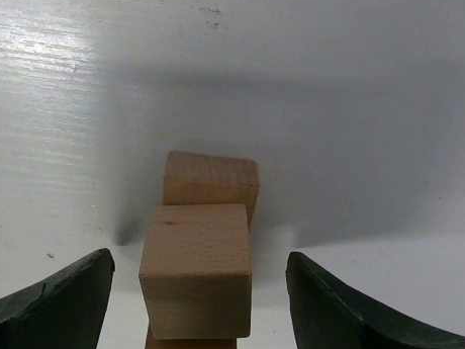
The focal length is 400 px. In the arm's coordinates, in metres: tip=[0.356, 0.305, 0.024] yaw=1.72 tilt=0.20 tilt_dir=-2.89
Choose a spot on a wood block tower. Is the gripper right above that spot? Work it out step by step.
Wood block tower: at (194, 289)
Where the gripper would land: (198, 260)
Error right in the image ≈ 0.002 m
Error up in the image ≈ 0.025 m, ignoring height (the point only appears below the landing spot because of the viewpoint)
Image right, in the arm's axes = (cos(yaw), sin(yaw)) = (cos(1.72), sin(1.72)) = (-0.149, 0.989)
Image up, in the arm's axes = (-sin(yaw), cos(yaw)) = (-0.989, -0.149)
Move = error right × image right + error up × image up = 0.002 × (-0.149, 0.989) + 0.025 × (-0.989, -0.149) = (-0.025, -0.002) m
New position = tip + move = (0.356, 0.305) + (-0.025, -0.002) = (0.331, 0.303) m
Length of the move = √((-0.025)² + (-0.002)²) = 0.025 m
Lined up (within 0.02 m)? 0.025 ≥ 0.02, so no
